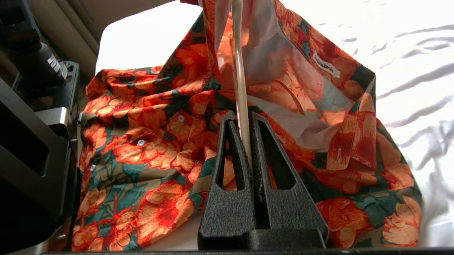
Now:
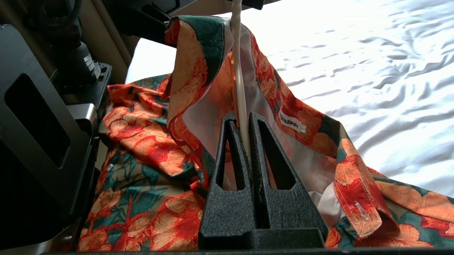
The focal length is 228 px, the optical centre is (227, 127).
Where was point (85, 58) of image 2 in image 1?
[49, 60]
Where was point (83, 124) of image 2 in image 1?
[58, 129]
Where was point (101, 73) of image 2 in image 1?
[68, 72]
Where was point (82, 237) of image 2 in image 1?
[75, 233]
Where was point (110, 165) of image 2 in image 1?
[93, 165]
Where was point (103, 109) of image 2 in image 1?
[77, 109]
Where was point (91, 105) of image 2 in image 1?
[63, 108]
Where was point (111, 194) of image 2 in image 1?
[97, 193]
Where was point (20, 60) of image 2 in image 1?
out of view
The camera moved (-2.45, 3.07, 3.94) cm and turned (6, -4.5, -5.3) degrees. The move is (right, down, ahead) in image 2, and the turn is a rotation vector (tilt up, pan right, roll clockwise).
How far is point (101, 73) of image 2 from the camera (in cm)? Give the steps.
Same point in image 1: (68, 72)
Lens distortion: small
Corrected for the turn = (68, 72) rotated by (-6, 4.5, 5.3) degrees = (101, 86)
Shift in y = 86 - 73 = 13 px
Pixels from centre = 86 - 127 = -41 px
Depth = (focal length * move down - pixels from centre * move ahead) / shift = (228 * 3.07 - (-41) * 3.94) / 13 = (699.96 - (-161.54)) / 13 = 861.5 / 13 = 66.3 cm
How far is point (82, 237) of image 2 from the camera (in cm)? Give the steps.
Same point in image 1: (75, 233)
Lens distortion: small
Corrected for the turn = (75, 233) rotated by (-6, 4.5, 5.3) degrees = (83, 243)
Shift in y = 243 - 237 = 6 px, too small to triangulate
Estimated depth ~ 32.3 cm
